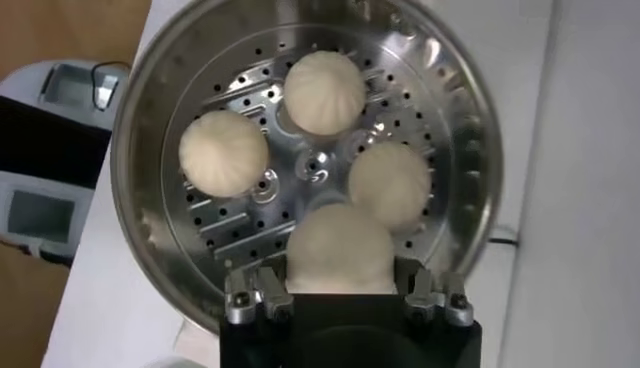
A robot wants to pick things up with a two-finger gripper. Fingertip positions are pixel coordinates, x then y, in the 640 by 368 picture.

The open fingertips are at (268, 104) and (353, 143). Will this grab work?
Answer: No

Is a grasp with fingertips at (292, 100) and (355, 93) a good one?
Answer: No

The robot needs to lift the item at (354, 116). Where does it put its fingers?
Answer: [[276, 95], [372, 101]]

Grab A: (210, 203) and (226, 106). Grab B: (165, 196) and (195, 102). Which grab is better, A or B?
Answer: A

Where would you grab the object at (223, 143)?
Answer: [[197, 197], [256, 115]]

